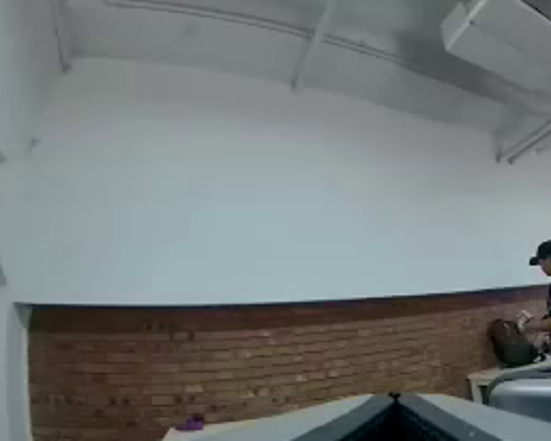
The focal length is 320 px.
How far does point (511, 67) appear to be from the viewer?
171.2cm

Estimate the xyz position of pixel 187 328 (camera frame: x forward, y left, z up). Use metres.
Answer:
(1.933, 0.536, -0.623)

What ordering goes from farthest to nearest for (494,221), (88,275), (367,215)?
(494,221) → (367,215) → (88,275)

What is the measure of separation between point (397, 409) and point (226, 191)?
81.76 inches

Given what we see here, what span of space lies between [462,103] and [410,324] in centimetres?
208.5

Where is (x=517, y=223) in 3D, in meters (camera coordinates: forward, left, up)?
(2.543, -2.308, -0.010)

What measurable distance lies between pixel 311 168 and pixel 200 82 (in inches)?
40.65

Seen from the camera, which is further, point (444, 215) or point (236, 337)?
point (444, 215)

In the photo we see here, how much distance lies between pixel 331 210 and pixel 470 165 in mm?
1582

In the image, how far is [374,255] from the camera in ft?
7.045

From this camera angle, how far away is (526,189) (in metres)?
2.759

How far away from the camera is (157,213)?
199.7cm

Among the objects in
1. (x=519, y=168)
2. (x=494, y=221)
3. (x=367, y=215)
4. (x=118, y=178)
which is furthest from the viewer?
(x=519, y=168)

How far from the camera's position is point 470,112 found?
8.764 feet

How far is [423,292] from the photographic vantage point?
210.7 cm

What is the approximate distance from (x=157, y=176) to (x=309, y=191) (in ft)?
3.184

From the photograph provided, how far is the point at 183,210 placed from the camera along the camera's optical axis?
2029 millimetres

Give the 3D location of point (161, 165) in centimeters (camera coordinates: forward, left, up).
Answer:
(210.3, 71.5, 33.7)

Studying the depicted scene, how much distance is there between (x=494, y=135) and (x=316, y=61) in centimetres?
214.1

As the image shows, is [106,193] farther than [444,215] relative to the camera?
No

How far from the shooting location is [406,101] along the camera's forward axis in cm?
264.4

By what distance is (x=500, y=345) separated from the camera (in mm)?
2038

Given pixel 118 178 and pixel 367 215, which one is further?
pixel 367 215
